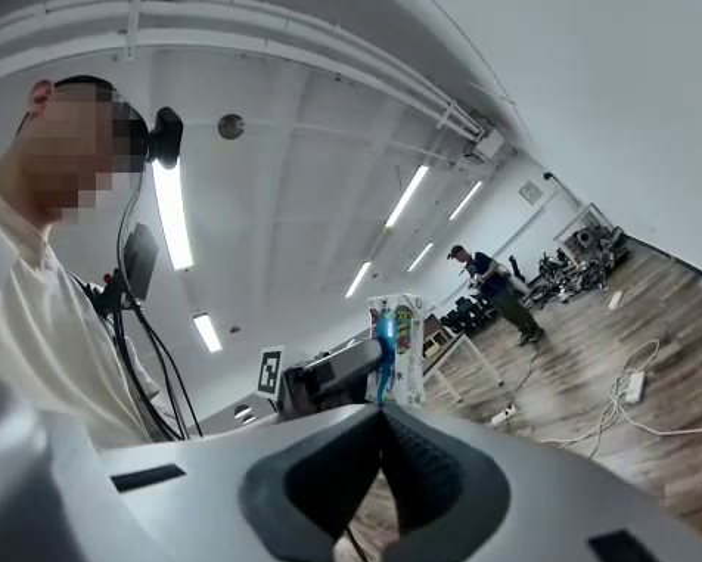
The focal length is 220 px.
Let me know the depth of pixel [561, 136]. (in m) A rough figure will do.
Around 1.51 meters.
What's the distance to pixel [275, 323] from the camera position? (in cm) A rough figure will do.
Maybe 557 centimeters.
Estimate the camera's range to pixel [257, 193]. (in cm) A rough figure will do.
That's 310 centimeters.
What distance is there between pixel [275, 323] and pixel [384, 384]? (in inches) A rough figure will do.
Straight line: 229 inches.
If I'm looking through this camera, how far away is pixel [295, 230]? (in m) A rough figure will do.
Its depth is about 4.10 meters.
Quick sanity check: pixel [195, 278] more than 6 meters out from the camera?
No.
